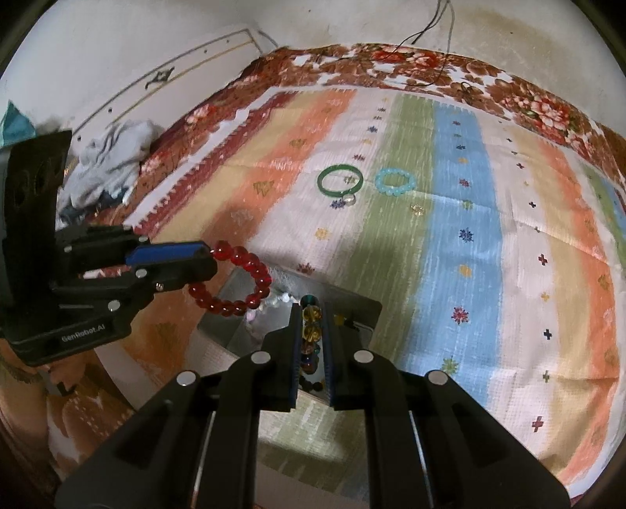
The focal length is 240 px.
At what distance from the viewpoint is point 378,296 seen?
0.26 metres

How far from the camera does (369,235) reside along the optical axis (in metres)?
0.31

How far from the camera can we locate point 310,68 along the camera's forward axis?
715 millimetres

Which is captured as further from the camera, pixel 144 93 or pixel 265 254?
pixel 144 93

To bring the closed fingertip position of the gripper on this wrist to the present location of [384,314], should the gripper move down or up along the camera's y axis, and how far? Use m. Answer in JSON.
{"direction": "down", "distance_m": 0.030}

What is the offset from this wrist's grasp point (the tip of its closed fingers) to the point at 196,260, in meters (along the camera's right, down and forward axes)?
(-0.070, -0.032, 0.002)

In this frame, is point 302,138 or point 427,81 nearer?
point 302,138

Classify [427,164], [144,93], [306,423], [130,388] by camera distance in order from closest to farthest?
1. [306,423]
2. [130,388]
3. [427,164]
4. [144,93]

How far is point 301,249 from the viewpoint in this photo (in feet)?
1.01

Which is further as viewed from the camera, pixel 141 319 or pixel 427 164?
pixel 427 164

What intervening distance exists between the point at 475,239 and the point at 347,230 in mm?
183

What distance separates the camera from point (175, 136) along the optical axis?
23.31 inches

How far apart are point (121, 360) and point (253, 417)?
1.155 ft

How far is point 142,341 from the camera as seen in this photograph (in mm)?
261

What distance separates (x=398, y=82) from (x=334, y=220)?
24.13 inches

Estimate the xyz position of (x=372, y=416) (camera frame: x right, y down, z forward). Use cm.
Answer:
(1.7, 4.6, 5.5)

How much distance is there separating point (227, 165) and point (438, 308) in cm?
45.4

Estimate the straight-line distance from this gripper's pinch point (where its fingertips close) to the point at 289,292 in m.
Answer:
0.12

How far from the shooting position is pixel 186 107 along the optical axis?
71.5 cm

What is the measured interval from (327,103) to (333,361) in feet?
2.10

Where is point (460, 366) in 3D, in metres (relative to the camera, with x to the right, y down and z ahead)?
(0.154, 0.118, 0.196)

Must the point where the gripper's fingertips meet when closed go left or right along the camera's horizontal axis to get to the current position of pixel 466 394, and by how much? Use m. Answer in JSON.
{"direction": "right", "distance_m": 0.047}

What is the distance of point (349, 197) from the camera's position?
0.35 meters

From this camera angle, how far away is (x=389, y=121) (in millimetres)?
460

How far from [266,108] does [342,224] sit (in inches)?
19.36

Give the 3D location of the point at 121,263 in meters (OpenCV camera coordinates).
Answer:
(-0.134, 0.007, 0.128)

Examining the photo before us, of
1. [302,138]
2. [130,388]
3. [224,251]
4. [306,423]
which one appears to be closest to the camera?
[224,251]
